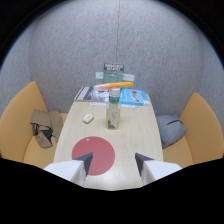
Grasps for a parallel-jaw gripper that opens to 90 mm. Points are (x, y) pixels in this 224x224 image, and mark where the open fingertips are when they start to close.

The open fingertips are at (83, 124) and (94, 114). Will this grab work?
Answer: Yes

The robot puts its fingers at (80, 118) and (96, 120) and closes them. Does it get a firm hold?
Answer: Yes

